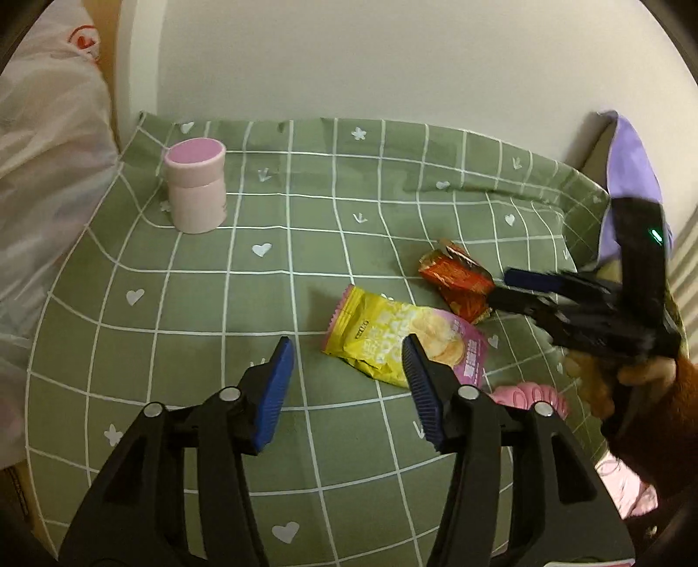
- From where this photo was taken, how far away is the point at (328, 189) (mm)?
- roughly 267mm
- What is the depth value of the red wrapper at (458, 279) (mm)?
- roughly 209mm
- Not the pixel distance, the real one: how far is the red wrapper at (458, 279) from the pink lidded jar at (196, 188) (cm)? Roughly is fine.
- roughly 22cm
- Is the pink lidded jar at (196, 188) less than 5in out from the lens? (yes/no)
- no
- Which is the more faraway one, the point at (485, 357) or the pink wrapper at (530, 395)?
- the point at (485, 357)
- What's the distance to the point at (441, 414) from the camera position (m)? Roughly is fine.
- roughly 0.07m
